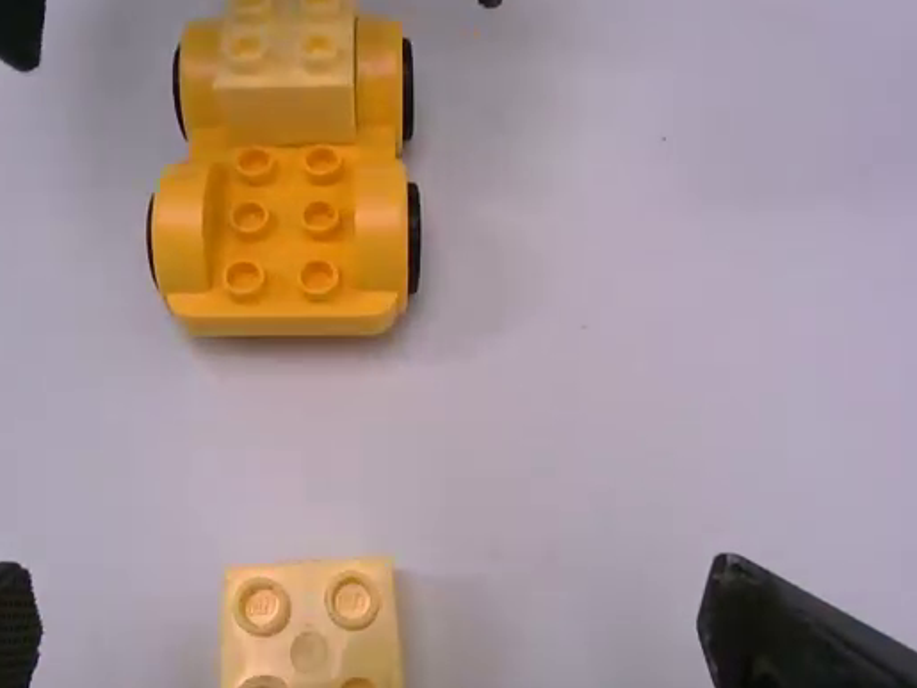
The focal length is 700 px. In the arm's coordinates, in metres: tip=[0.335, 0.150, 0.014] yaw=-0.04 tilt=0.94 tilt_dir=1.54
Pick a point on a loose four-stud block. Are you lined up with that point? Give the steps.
Loose four-stud block: pixel (312, 667)
Where the gripper would land if lowered straight down: (369, 624)
Offset right in the picture ≈ -0.010 m
Offset up in the picture ≈ -0.006 m
Picture right, in the arm's axes = (cos(yaw), sin(yaw)) = (cos(-0.04), sin(-0.04)) = (0.999, -0.040)
Picture up, in the arm's axes = (-sin(yaw), cos(yaw)) = (0.040, 0.999)
Move = offset right × picture right + offset up × picture up = -0.010 × (0.999, -0.040) + (-0.006) × (0.040, 0.999) = (-0.010, -0.006) m
Goal = tip + move = (0.335, 0.150) + (-0.010, -0.006) = (0.325, 0.144) m
Distance to move = √((-0.010)² + (-0.006)²) = 0.012 m
Lined up (within 0.02 m)? 0.012 < 0.02, so yes
